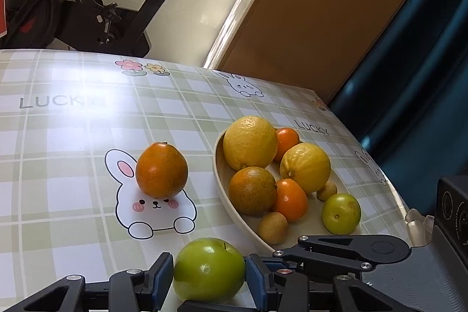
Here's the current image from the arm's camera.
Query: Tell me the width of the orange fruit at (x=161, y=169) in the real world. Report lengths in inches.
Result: The physical width of the orange fruit at (x=161, y=169) comes out to 1.6 inches.
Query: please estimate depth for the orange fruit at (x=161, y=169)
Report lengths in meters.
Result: The camera is separated from the orange fruit at (x=161, y=169) by 0.200 meters.
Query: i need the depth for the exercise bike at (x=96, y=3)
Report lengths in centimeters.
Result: In camera coordinates, the exercise bike at (x=96, y=3) has a depth of 59.2 centimeters.
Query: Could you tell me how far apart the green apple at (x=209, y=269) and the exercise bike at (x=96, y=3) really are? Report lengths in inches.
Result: From the green apple at (x=209, y=269) to the exercise bike at (x=96, y=3) it is 31.7 inches.
